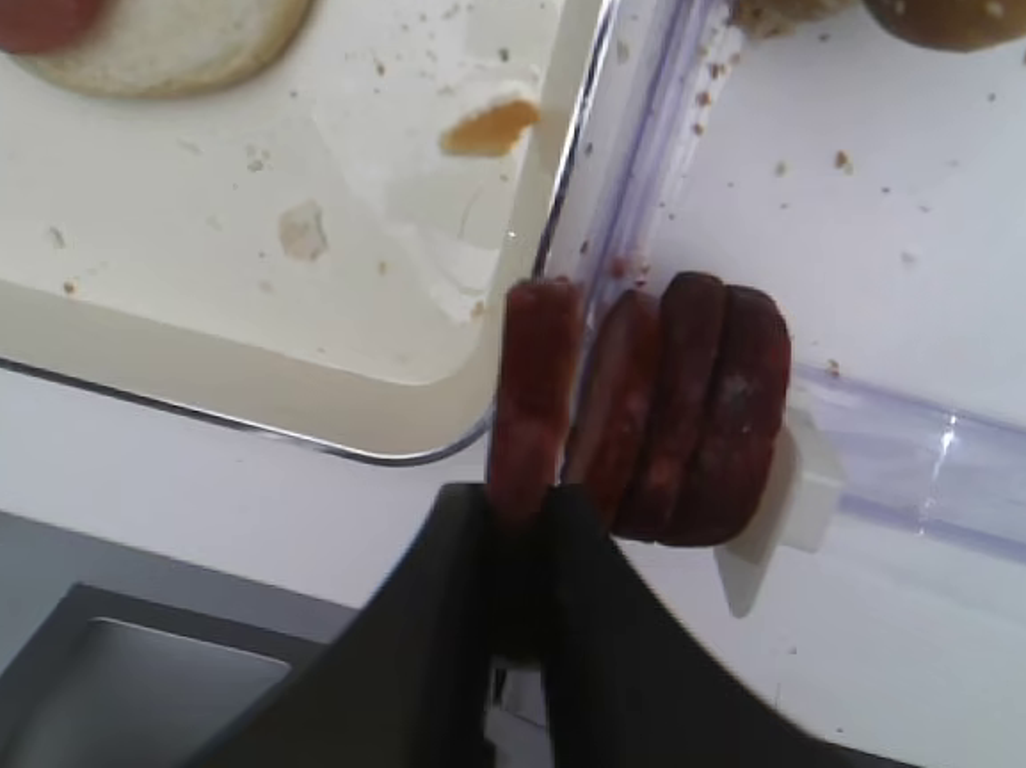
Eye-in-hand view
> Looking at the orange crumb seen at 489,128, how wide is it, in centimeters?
1.2 cm
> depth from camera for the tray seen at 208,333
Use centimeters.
22.3 cm
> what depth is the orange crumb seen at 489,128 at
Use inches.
7.9 in
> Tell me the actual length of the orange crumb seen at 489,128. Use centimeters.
2.4 cm
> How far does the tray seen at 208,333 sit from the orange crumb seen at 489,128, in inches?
3.5 in
